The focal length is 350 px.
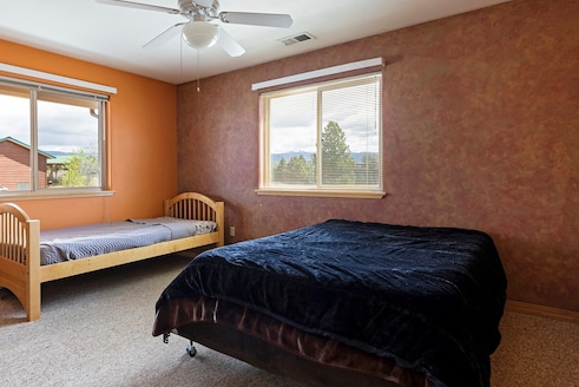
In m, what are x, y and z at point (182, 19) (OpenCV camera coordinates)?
(-0.91, -1.48, 2.88)

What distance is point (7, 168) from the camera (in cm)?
337

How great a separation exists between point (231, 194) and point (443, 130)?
8.26ft

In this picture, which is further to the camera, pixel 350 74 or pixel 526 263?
pixel 350 74

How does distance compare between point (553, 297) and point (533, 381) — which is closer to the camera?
point (533, 381)

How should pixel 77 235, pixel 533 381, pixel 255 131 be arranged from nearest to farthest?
pixel 533 381
pixel 77 235
pixel 255 131

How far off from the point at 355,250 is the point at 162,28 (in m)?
2.53

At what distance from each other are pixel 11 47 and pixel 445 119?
4090 millimetres

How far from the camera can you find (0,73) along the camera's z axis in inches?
126

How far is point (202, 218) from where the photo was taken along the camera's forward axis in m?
4.53

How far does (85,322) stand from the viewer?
2.57 metres

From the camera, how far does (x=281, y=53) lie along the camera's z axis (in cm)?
375

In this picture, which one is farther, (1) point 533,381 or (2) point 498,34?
(2) point 498,34

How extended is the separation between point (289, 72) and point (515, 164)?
2.33 meters

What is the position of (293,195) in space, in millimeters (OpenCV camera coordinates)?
(33, 12, 3872)

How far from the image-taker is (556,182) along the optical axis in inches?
102

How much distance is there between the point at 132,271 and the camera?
12.8 feet

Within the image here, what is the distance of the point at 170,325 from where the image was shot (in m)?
2.01

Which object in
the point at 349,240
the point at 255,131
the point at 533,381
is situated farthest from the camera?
the point at 255,131

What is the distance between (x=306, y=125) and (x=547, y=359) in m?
2.76

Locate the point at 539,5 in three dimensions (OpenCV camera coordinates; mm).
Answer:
(1827, -1382, 2591)

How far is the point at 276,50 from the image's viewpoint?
11.9 feet

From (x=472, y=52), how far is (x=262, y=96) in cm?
219
